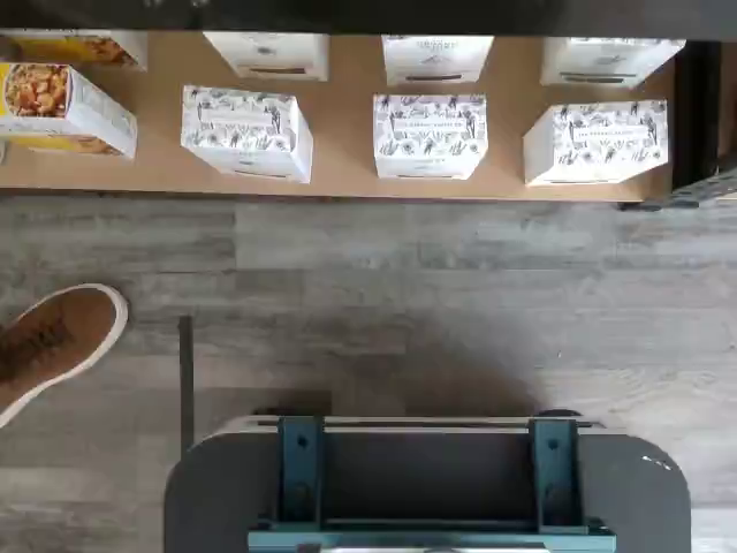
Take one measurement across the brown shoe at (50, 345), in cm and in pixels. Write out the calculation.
Actual size ≈ 11.4 cm
Endpoints: (26, 310), (72, 377)
Size in the image = √((72 − 26)² + (377 − 310)²) = 81 px
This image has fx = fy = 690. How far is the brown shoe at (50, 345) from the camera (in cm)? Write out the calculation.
Distance = focal length × actual size / size in the image = 690 × 11.4 / 81 = 97.1 cm
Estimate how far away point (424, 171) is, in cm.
85.1
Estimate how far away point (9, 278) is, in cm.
102.7
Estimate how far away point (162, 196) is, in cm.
102.1
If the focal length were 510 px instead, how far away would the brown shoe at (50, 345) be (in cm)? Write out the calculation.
Distance = focal length × actual size / size in the image = 510 × 11.4 / 81 = 71.8 cm
